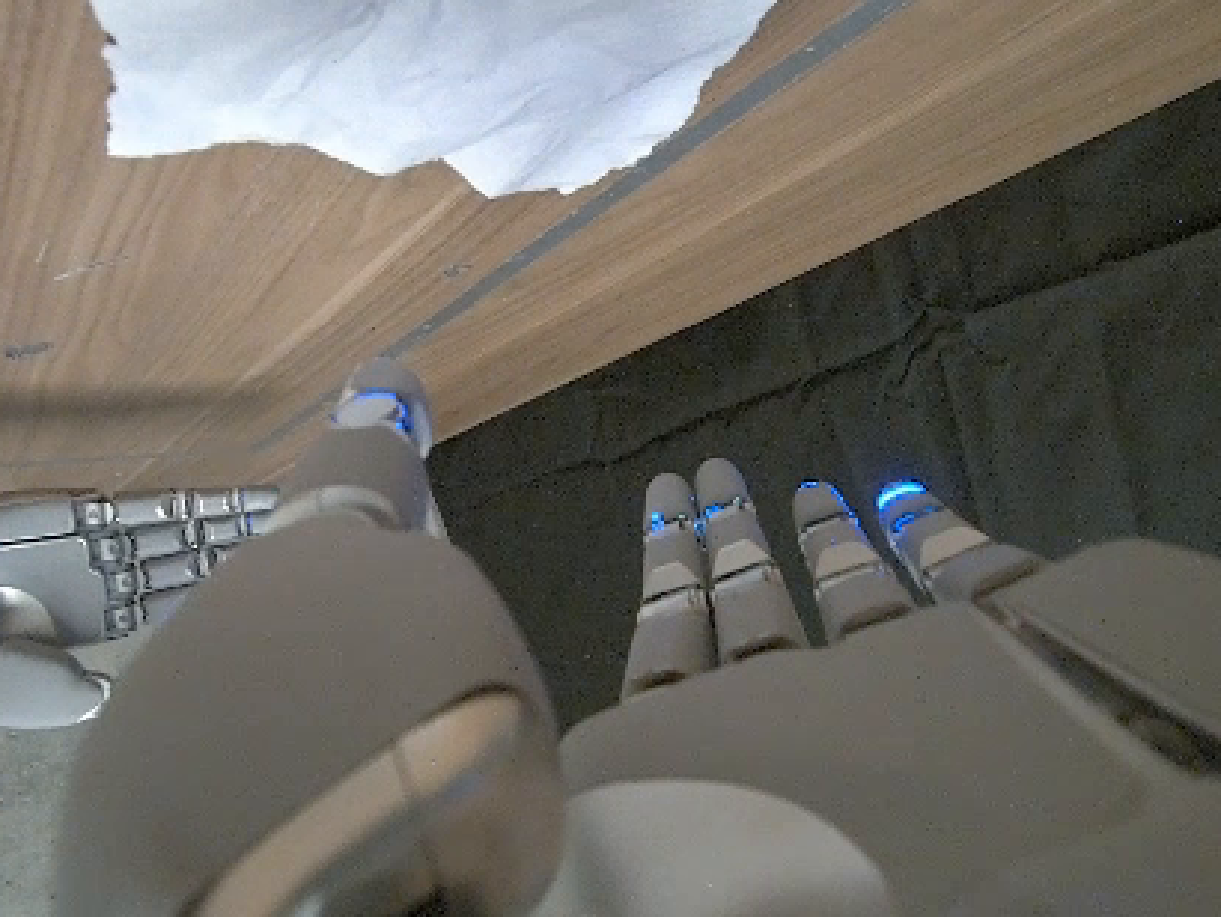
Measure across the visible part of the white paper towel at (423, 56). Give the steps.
True span ≈ 20.5 cm
Endpoints: (108, 56), (731, 56)
Span in pixels = 731 - 108 = 623 px
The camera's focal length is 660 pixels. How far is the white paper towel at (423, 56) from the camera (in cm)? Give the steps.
Depth = focal length · true span / span in pixels = 660 · 20.5 / 623 = 21.7 cm
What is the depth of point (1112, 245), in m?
0.49
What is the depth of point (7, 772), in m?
0.68
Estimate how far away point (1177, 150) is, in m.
0.46
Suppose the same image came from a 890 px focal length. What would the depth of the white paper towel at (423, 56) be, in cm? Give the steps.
Depth = focal length · true span / span in pixels = 890 · 20.5 / 623 = 29.3 cm
